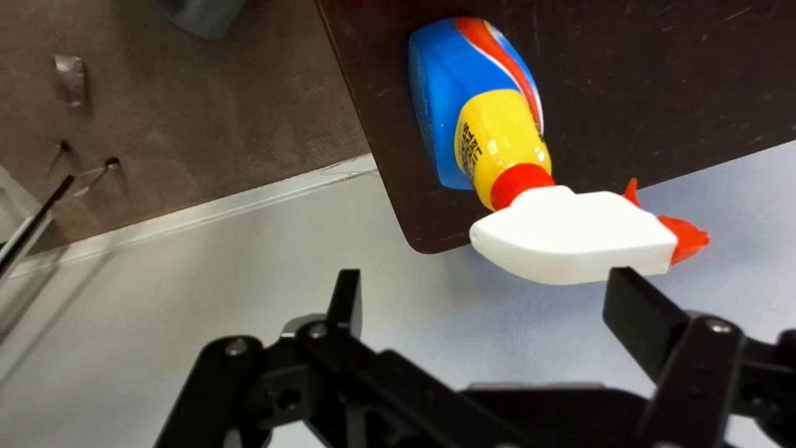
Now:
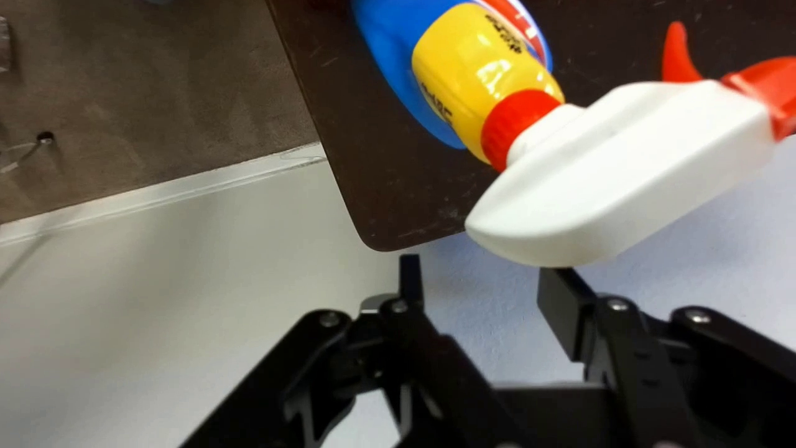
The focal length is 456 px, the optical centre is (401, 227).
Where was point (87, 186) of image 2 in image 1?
[147, 205]
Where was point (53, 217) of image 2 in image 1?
[117, 235]
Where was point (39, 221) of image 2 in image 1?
[105, 239]
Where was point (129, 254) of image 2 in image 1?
[187, 267]
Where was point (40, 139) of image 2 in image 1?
[107, 165]
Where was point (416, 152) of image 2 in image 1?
hidden
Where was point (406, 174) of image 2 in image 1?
hidden
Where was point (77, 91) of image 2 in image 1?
[140, 120]
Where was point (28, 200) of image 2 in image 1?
[96, 220]
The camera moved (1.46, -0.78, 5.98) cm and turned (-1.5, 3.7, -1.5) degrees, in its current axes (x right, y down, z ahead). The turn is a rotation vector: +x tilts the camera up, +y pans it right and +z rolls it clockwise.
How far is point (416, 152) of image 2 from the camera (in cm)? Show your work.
In image 1: hidden, so can't triangulate
Estimated depth ≈ 40.4 cm
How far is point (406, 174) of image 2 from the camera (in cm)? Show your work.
In image 1: hidden, so can't triangulate
Estimated depth ≈ 41.5 cm
